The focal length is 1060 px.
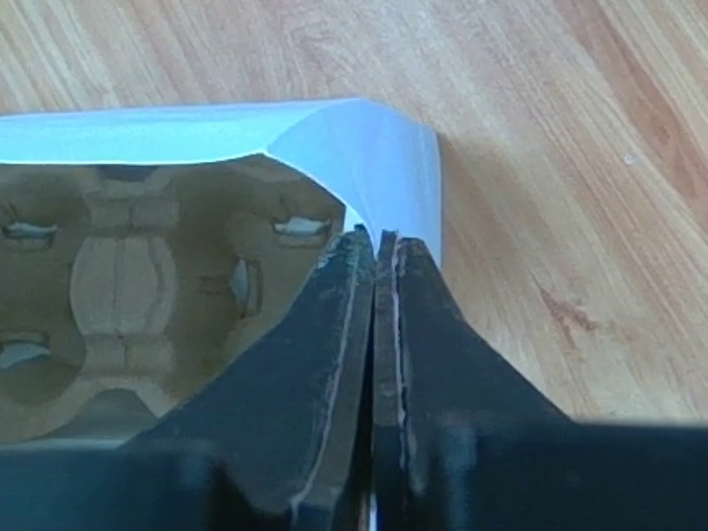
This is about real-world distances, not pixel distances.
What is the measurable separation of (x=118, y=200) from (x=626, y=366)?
7.68 inches

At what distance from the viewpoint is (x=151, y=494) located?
0.035 m

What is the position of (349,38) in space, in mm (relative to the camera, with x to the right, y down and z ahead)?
(-1, -87, 396)

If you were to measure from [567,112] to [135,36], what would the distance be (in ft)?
0.572

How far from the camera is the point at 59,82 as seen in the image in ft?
1.413

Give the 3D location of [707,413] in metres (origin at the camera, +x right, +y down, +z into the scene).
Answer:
(0.124, 0.051, 0.377)

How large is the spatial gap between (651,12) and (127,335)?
226 mm

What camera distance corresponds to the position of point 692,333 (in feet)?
1.230

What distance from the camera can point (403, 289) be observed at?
4.65 inches

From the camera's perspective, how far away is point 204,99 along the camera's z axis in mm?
415

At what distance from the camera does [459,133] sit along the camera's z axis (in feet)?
1.276

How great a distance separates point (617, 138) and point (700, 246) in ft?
0.156

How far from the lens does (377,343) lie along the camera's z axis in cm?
10.4

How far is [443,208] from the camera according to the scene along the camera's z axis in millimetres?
392

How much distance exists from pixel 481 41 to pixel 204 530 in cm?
36.1

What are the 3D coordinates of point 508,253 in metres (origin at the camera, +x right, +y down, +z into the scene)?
(0.057, -0.005, 0.389)

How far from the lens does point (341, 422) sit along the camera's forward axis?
8.5cm

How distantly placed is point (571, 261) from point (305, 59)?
12.6 cm
